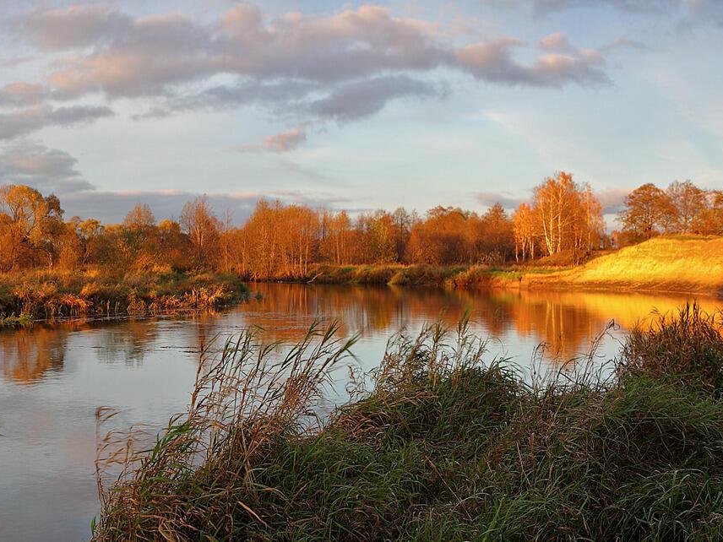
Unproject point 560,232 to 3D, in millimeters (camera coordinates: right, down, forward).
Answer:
(16944, -3278, 57739)

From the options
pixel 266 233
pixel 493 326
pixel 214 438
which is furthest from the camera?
pixel 266 233

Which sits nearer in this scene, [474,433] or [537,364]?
[474,433]

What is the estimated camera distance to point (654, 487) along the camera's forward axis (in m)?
4.62

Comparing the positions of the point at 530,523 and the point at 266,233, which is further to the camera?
the point at 266,233

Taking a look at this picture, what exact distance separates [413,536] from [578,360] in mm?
7381

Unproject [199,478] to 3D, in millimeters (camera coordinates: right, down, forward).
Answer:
(-1041, 1348, 4641)

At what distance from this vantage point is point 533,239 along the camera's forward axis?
6484 centimetres

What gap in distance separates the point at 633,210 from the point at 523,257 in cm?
1191

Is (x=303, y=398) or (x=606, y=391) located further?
(x=606, y=391)

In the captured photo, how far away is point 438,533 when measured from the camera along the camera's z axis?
4.21 m

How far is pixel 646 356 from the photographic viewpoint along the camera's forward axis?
868cm

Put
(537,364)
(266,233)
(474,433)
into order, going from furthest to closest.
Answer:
(266,233) > (537,364) > (474,433)

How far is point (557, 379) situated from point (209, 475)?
3539mm

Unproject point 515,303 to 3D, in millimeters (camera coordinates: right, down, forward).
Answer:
(6756, 1427, 29881)

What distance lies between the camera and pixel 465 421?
6.75m

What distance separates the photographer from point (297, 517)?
4599 millimetres

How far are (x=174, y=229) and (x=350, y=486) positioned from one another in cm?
6058

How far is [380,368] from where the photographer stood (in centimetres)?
800

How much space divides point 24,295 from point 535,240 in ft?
168

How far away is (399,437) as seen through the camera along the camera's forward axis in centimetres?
643

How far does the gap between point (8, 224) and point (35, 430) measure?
95.4ft

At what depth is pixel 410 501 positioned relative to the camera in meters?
4.97
